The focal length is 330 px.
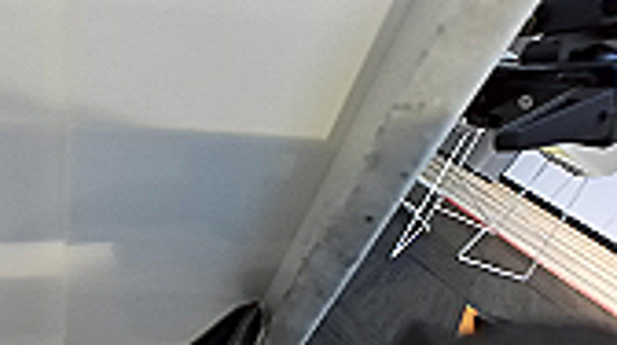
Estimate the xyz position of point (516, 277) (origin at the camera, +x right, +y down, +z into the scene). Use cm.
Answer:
(136.3, 61.8, 211.4)

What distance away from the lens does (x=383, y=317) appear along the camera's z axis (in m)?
1.452

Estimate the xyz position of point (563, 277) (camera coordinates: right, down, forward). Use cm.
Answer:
(184.6, 68.2, 233.2)

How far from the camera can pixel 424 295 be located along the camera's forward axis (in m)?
1.663

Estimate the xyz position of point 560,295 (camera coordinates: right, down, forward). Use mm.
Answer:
(1653, 739, 2118)

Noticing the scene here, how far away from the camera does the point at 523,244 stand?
245.6 cm

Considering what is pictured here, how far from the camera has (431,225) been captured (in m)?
2.262

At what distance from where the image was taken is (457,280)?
1.853 m

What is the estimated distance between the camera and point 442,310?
1624 mm

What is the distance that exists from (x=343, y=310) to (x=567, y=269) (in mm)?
2021

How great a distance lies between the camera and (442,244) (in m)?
2.116

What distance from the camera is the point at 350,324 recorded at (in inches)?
53.16

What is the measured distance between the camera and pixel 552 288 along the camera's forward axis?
2.160 m
